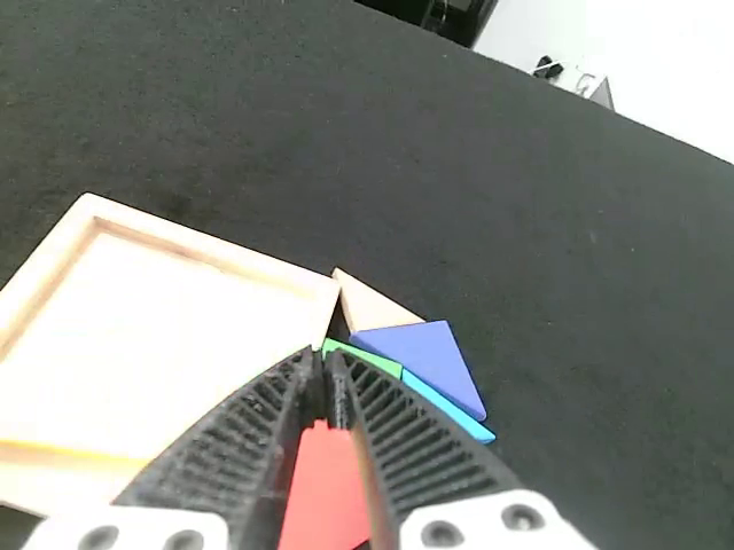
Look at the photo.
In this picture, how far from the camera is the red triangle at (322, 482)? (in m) 0.186 m.
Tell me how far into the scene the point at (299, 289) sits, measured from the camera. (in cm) 23.2 cm.
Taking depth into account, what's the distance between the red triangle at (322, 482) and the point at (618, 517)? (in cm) 12.9 cm.
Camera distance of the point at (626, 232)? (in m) 0.321 m.
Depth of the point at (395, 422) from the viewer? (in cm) 9.9 cm.
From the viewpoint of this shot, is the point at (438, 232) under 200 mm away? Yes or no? No.
